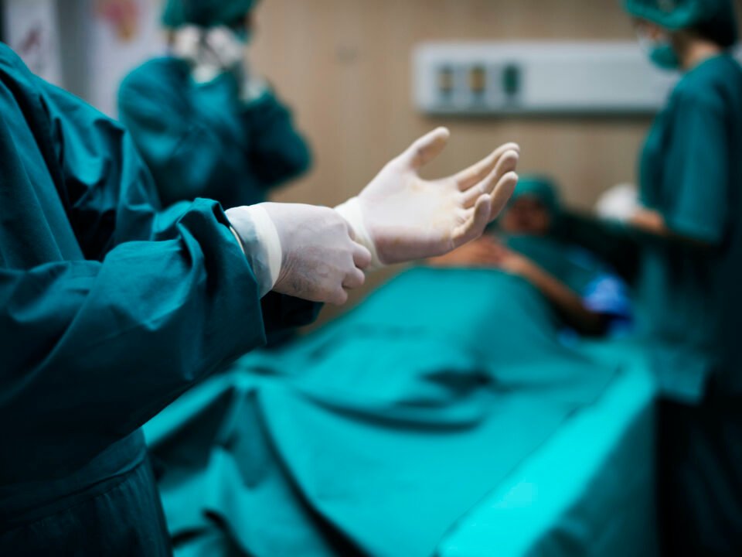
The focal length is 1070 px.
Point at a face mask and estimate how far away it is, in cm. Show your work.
Pixel: (659, 52)
Opposite edges: (637, 34), (679, 66)
Span in the image = √((679 − 637)² + (66 − 34)²) = 53 px
Real span ≈ 11.8 cm
Depth = focal length × real span / span in the image = 1070 × 11.8 / 53 = 238.2 cm
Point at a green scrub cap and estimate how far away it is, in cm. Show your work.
Pixel: (539, 192)
Opposite edges: (518, 180), (559, 203)
Span in the image = √((559 − 518)² + (203 − 180)²) = 47 px
Real span ≈ 12.6 cm
Depth = focal length × real span / span in the image = 1070 × 12.6 / 47 = 286.9 cm
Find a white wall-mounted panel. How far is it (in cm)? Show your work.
Pixel: (538, 78)
Opposite edges: (413, 76), (675, 80)
Span in the image = √((675 − 413)² + (80 − 76)²) = 262 px
Real span ≈ 73.0 cm
Depth = focal length × real span / span in the image = 1070 × 73.0 / 262 = 298.1 cm
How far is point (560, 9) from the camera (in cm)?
295.0
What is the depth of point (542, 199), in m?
2.892
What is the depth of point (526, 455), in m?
1.910
